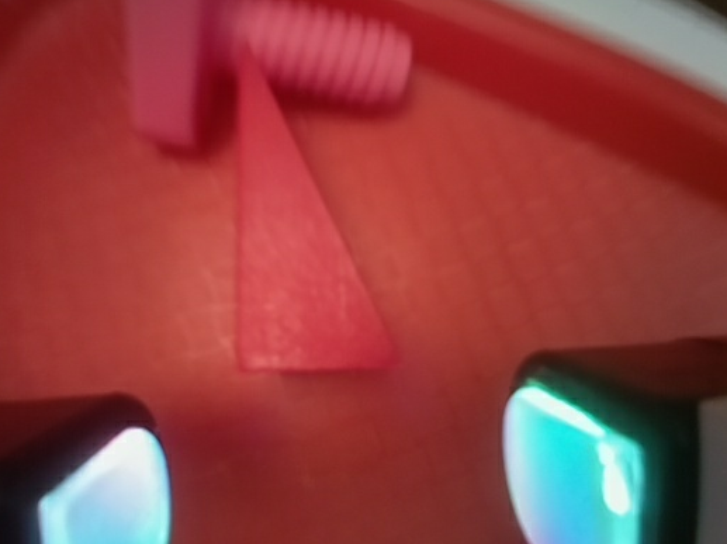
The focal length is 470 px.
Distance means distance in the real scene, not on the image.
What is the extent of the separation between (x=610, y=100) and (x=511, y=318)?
5.4 cm

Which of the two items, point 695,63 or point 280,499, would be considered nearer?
point 280,499

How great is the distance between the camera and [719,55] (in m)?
0.12

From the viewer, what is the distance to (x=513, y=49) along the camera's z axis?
0.10 meters

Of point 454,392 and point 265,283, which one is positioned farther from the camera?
point 454,392

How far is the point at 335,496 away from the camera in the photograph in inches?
3.87

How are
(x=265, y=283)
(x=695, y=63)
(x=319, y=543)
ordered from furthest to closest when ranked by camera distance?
(x=695, y=63), (x=319, y=543), (x=265, y=283)

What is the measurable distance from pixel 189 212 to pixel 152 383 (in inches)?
1.57

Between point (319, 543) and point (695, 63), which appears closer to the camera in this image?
point (319, 543)

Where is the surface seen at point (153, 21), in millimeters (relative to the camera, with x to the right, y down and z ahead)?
(-38, -45, 79)

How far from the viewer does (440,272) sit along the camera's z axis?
107 mm

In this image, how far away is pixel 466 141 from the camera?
4.41 inches

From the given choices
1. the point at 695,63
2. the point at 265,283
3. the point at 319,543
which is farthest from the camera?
the point at 695,63

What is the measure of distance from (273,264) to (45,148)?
0.261 ft

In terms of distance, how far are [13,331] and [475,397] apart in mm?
108

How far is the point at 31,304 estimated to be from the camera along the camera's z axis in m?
0.10

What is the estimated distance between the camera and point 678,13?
124mm

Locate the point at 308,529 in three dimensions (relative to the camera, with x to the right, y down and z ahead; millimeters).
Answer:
(-11, 54, 97)

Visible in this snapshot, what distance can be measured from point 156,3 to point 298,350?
0.215 ft

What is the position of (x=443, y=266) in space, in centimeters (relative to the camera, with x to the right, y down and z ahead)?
(1.8, -0.1, 10.7)

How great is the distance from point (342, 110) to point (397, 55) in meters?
0.02

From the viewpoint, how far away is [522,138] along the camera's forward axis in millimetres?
112

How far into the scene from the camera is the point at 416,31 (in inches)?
4.20
